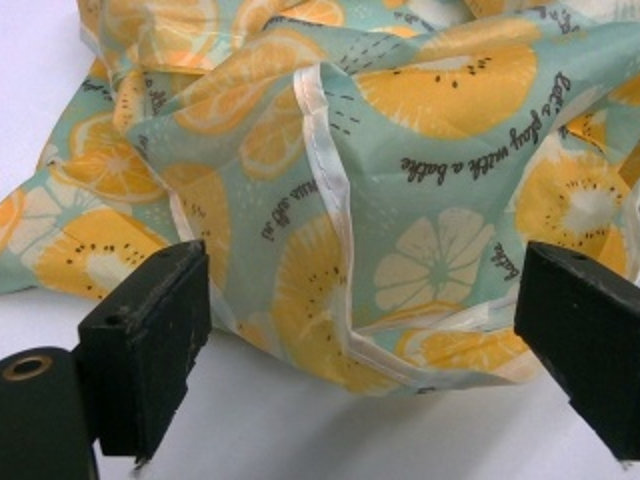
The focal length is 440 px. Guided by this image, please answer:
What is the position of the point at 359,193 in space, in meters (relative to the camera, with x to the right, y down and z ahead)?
(0.010, -0.012, 0.110)

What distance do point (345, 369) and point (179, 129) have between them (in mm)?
86

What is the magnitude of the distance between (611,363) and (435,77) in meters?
0.076

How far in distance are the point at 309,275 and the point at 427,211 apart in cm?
3.6

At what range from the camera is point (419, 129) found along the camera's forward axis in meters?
0.109

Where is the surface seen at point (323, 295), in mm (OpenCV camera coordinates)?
(1, 13, 106)

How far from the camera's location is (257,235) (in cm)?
11.7

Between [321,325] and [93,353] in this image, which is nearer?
[93,353]

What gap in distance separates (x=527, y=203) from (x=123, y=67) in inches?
6.08

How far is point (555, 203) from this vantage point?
0.146m

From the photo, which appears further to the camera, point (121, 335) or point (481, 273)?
point (481, 273)

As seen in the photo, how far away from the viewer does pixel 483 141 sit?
0.112 m

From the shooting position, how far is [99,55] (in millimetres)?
185

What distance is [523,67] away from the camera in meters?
0.112

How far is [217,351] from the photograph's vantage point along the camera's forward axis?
0.498 feet

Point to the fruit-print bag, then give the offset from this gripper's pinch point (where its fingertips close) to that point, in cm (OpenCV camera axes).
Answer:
[403, 181], offset (1.0, -2.3, -0.1)

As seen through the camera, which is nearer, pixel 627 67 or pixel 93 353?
pixel 93 353

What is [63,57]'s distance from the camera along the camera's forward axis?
0.226 meters
